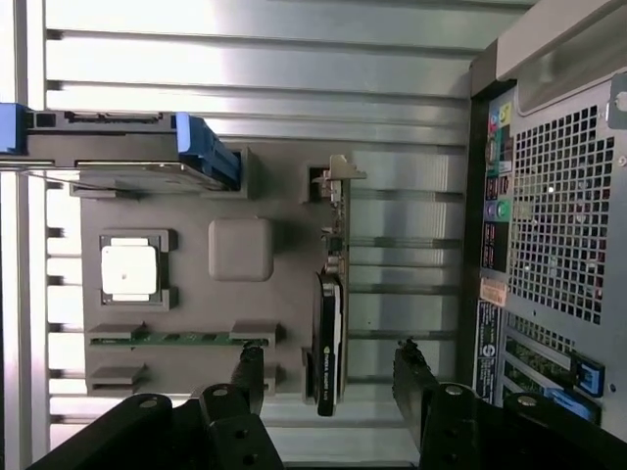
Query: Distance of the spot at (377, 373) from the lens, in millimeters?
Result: 332 millimeters
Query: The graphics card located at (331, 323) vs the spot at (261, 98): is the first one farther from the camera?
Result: nope
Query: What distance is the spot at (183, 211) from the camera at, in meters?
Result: 0.313 meters
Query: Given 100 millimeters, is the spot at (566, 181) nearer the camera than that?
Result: nope
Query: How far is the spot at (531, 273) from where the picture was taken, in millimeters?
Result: 244 millimeters
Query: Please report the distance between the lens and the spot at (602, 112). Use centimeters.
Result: 18.7 centimeters
